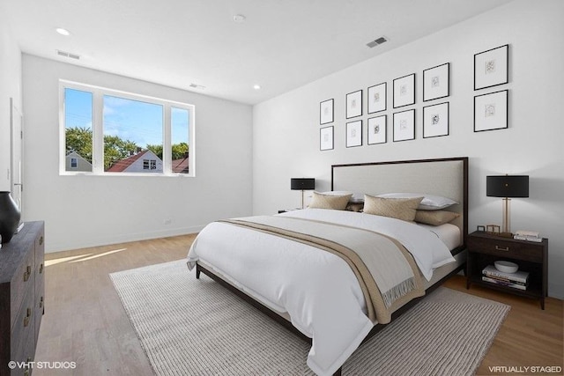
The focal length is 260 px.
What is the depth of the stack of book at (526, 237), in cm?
236.1
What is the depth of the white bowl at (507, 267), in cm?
250.6
